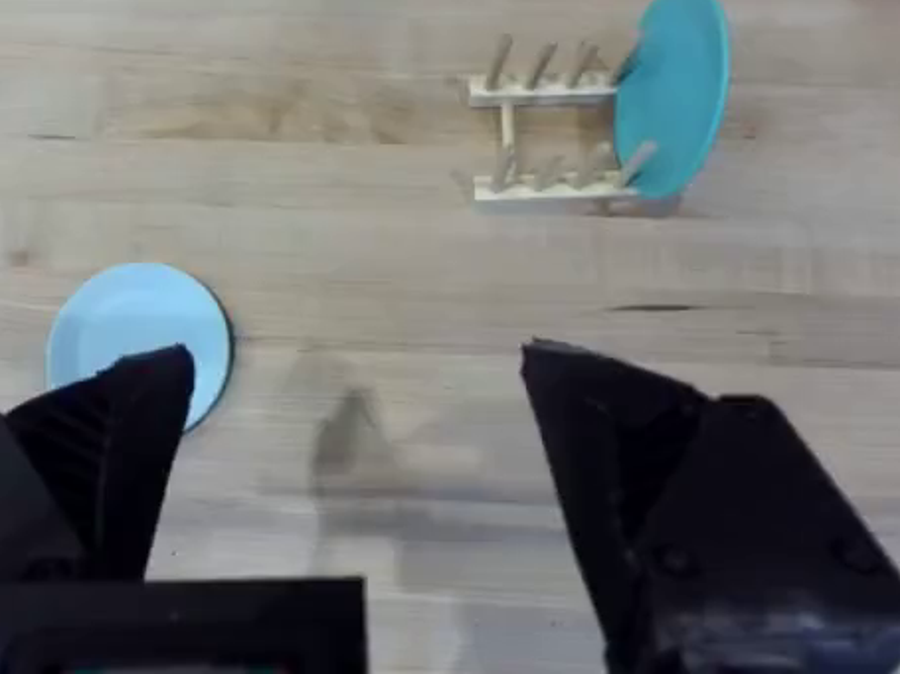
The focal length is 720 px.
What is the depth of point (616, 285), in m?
0.45
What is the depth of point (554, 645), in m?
0.41
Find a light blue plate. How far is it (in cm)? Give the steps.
Position in the image: (143, 309)
Opposite edges: (60, 312), (231, 364)
Span in pixels = sqrt((231 - 60)^2 + (364 - 312)^2) = 179 px
Physical span: about 11.4 cm
Distance = focal length * physical span / span in pixels = 720 * 11.4 / 179 = 45.9 cm
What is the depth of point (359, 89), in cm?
47.9
